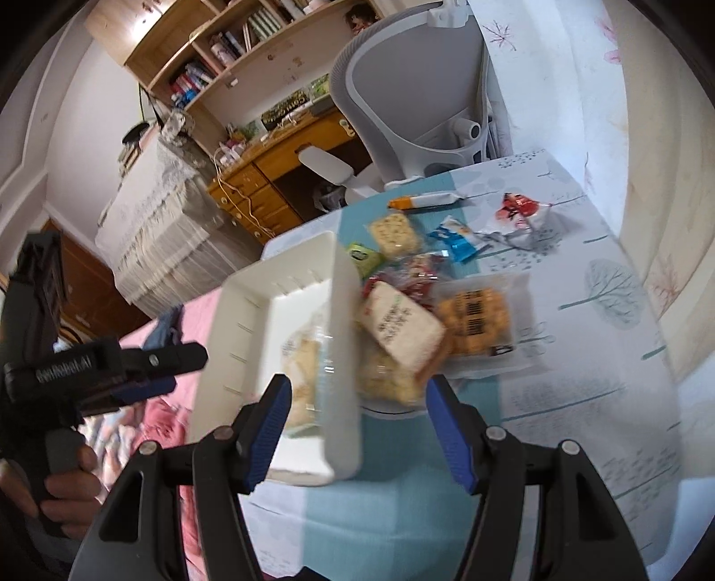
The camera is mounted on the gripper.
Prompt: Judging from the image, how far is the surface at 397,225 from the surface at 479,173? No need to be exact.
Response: ~8in

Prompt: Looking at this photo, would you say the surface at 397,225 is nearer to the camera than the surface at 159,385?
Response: no

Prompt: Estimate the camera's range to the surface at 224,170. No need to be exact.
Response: The surface at 224,170 sits about 47in away.

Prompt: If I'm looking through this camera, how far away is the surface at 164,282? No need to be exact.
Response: It's 65in away.

